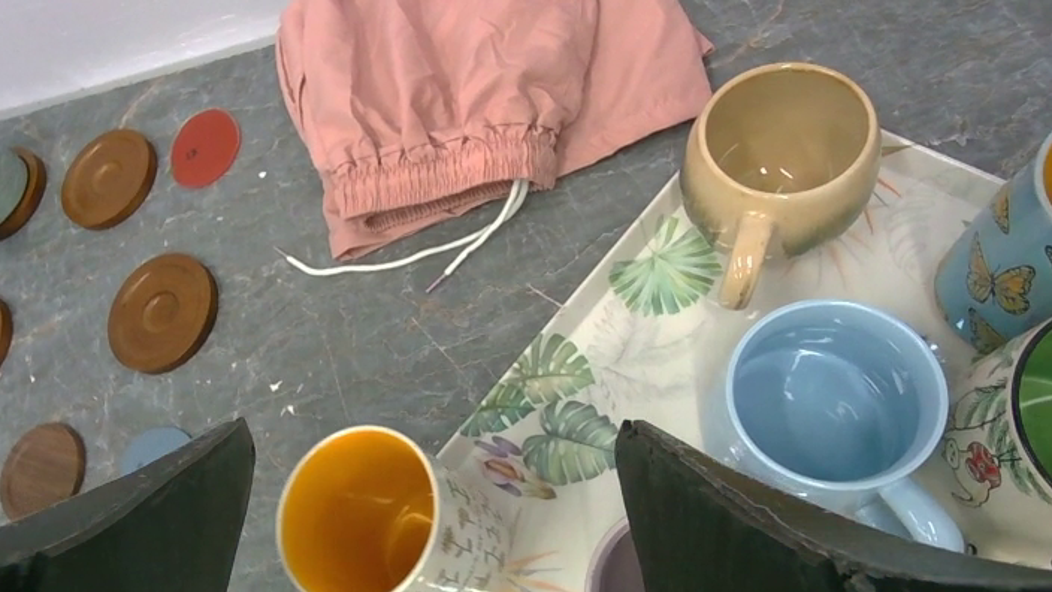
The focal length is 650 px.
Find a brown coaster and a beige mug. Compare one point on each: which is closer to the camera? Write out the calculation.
Brown coaster: at (163, 313), depth ≈ 55.7 cm
Beige mug: at (783, 156), depth ≈ 39.7 cm
Comparison: 39.7 < 55.7
Answer: beige mug
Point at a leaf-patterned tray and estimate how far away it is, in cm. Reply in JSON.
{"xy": [638, 337], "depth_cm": 41.7}
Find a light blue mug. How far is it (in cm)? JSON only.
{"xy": [827, 399], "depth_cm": 36.5}
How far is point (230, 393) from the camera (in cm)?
51.8
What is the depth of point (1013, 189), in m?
0.283
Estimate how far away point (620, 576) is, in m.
0.378
